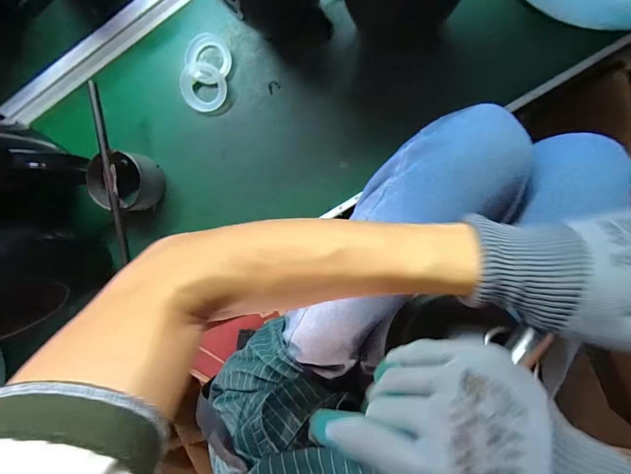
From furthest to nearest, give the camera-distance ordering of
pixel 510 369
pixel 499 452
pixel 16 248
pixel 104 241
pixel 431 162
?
pixel 104 241 > pixel 16 248 > pixel 431 162 > pixel 510 369 > pixel 499 452

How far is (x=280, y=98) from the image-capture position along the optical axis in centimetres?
44.5

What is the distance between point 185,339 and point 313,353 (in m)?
0.205

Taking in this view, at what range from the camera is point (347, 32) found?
418 millimetres

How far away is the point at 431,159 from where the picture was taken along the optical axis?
0.296m

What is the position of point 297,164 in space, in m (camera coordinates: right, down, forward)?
(-0.024, -0.098, 0.465)

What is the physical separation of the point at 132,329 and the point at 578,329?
9.70 inches

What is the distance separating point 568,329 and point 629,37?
1.277 feet

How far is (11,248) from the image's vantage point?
0.408 meters

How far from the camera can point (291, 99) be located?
0.446 metres

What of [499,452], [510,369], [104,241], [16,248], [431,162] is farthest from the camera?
[104,241]

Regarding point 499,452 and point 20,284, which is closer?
point 499,452

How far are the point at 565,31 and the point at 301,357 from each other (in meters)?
0.481

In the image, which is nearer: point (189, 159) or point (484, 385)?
point (484, 385)

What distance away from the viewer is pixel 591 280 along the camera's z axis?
7.27 inches

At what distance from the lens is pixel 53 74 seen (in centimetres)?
47.2

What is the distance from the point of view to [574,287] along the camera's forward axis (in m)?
0.188

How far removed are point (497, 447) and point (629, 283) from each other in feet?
0.367

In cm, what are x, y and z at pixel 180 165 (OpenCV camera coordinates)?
(-18.6, -9.8, 47.0)

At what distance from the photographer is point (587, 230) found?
0.204 meters

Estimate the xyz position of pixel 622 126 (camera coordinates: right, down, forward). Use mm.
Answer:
(350, -126, 390)

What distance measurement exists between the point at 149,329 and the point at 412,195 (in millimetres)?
229

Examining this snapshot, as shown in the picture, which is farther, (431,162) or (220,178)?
(220,178)
